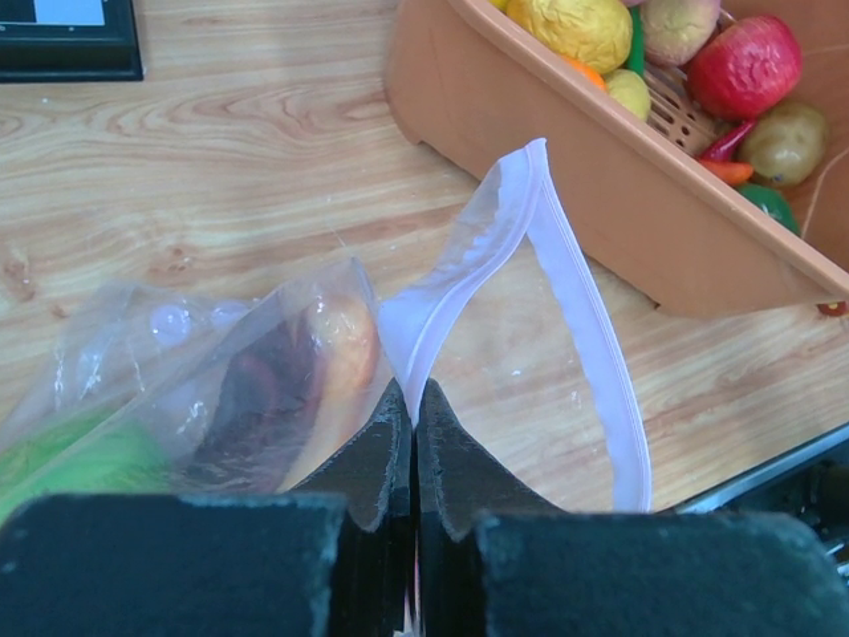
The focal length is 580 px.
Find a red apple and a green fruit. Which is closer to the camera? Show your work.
Red apple: pixel (743, 69), depth ≈ 44.0 cm
Green fruit: pixel (114, 463), depth ≈ 32.2 cm
Compare the depths: 32.2 < 44.0
Closer: green fruit
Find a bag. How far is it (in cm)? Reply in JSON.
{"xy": [200, 394], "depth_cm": 36.0}
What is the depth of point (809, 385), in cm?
51.2
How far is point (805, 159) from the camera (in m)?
0.453
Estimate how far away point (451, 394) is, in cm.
40.9
